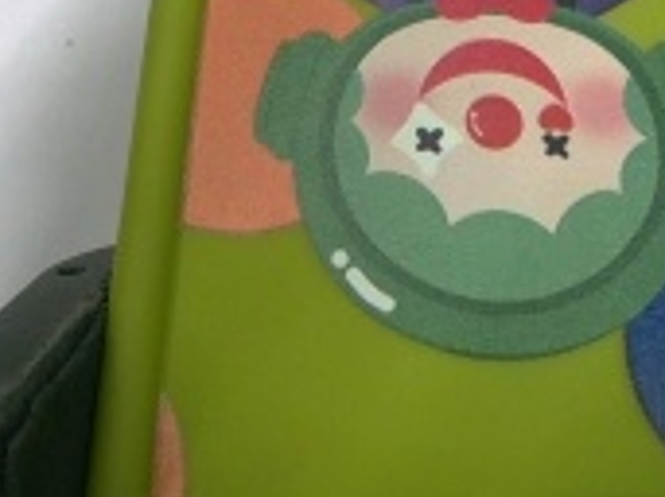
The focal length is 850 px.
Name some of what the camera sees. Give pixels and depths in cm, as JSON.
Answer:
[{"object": "case", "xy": [499, 254], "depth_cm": 7.5}]

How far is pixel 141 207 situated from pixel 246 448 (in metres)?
0.024

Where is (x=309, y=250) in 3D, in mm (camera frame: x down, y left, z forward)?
(0, 2, 77)

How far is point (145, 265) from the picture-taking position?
0.078 m

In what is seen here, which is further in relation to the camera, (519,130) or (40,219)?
(40,219)

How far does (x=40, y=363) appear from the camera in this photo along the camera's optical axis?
69 millimetres

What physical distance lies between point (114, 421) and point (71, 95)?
0.116 meters

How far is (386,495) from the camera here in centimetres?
7.2

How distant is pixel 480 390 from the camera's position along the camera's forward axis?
0.238 ft

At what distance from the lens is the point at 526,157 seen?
77mm

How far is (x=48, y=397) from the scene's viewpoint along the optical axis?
68 millimetres

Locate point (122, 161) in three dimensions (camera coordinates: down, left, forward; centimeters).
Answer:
(-1.7, 4.1, 17.2)

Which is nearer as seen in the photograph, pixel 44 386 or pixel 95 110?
pixel 44 386

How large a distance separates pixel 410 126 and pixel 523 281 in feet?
0.059

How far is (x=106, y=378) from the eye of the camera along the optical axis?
76 mm

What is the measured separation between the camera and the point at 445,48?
3.15 inches
